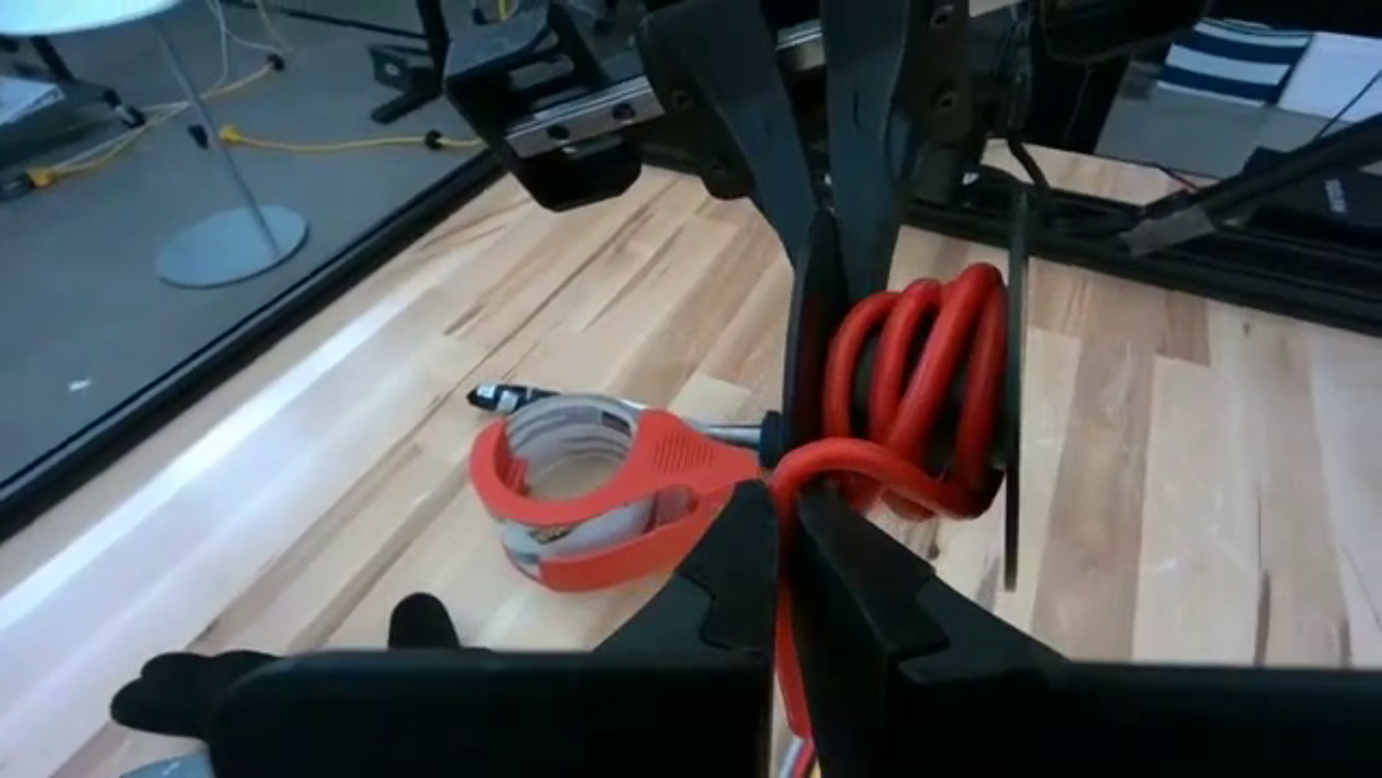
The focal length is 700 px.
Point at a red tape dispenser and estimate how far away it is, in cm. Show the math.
Pixel: (588, 541)
Edge pixels: (493, 516), (734, 447)
Size in pixels = sqrt((734 - 493)^2 + (516 - 447)^2) = 251 px
Real size: about 11.3 cm
Depth = focal length * real size / size in pixels = 700 * 11.3 / 251 = 31.5 cm
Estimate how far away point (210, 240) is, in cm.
203.5
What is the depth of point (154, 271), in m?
1.964
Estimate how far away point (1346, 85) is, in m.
2.358
